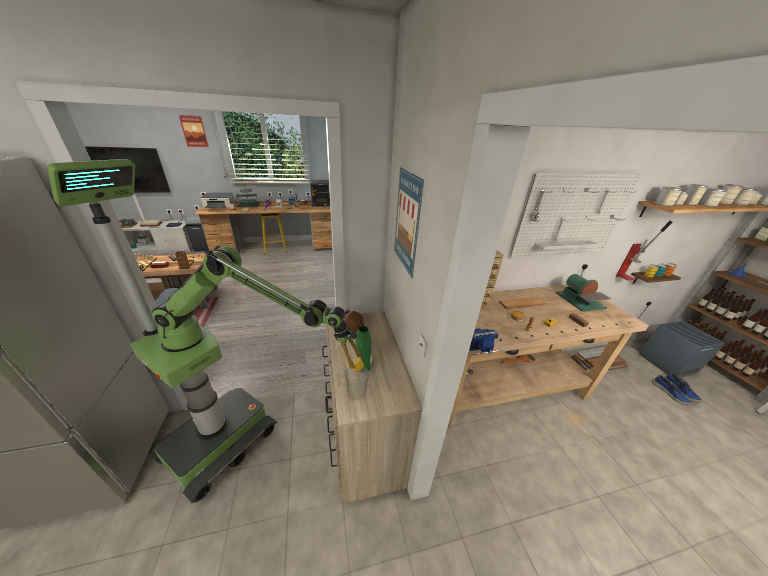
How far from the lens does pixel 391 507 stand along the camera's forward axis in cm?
172.6

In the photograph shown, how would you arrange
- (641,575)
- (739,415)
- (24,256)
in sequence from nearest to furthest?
(24,256) → (641,575) → (739,415)

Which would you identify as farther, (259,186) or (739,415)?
(259,186)

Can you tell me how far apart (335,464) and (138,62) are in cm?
242.4

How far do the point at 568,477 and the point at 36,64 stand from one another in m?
3.59

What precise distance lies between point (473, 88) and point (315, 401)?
92.19 inches

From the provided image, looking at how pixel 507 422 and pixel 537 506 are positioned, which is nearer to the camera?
pixel 537 506

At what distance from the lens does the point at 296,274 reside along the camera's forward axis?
13.866ft

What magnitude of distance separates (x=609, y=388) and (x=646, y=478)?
0.83m

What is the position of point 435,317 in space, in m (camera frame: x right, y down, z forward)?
(0.217, 0.124, 1.165)

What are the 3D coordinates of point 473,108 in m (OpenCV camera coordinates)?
(0.253, -0.508, 0.782)

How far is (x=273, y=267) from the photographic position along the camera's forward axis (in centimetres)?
438.6

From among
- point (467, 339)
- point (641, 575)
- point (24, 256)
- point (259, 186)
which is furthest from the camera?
point (259, 186)

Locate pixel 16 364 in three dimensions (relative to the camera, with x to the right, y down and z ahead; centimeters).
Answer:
(-151.1, 31.4, 113.5)

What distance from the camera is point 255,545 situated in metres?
1.54

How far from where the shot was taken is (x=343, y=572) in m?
1.47

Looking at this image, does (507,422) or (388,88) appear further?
(507,422)

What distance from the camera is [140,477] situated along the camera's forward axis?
180.0 cm

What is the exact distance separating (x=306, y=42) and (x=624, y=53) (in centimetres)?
136.8

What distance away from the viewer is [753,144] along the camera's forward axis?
7.122ft

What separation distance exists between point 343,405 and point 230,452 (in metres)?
1.03

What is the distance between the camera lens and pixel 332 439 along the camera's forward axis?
6.806 feet

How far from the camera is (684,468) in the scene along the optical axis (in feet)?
6.62
